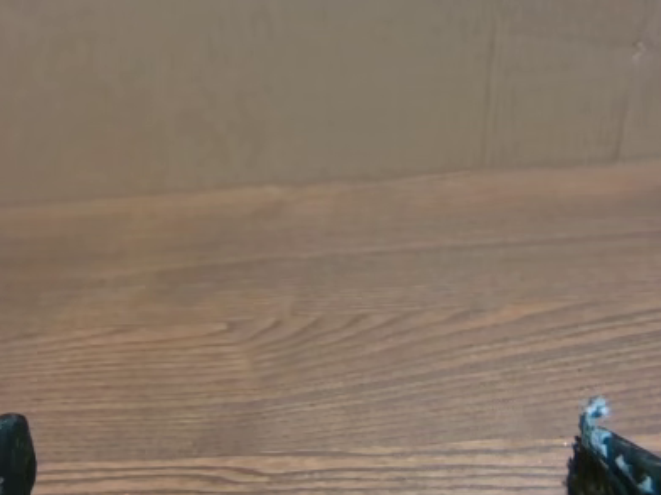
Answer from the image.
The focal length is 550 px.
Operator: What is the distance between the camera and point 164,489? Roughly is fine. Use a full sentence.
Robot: Point 164,489 is at a depth of 285 millimetres.
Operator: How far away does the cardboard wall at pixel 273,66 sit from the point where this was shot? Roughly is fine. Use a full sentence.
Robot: The cardboard wall at pixel 273,66 lies at roughly 570 millimetres from the camera.
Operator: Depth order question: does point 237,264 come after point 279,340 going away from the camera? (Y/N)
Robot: Y
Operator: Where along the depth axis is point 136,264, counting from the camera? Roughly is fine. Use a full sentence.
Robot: Judging by eye, point 136,264 is 493 millimetres from the camera.
